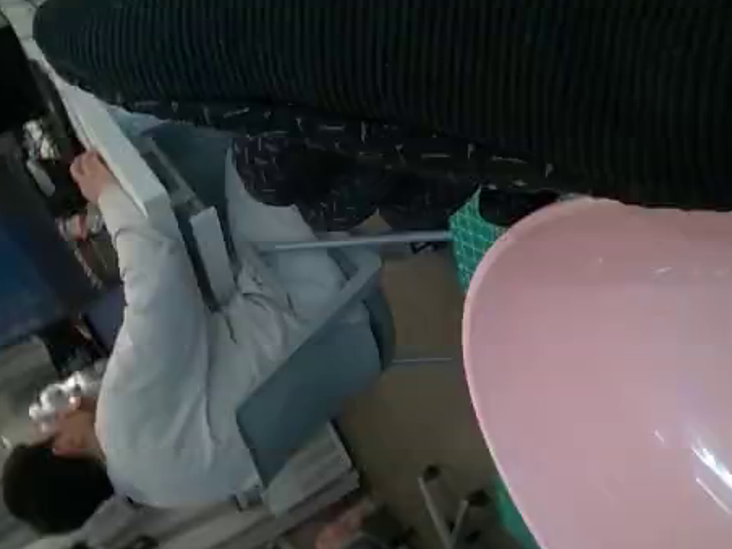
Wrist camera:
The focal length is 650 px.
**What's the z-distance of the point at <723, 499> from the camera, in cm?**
22.7 centimetres

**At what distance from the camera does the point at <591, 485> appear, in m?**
0.234 metres

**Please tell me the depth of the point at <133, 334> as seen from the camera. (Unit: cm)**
102.0 centimetres

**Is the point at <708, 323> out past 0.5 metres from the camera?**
no

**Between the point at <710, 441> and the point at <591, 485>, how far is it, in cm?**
4.2 centimetres

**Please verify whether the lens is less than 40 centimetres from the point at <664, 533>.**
yes

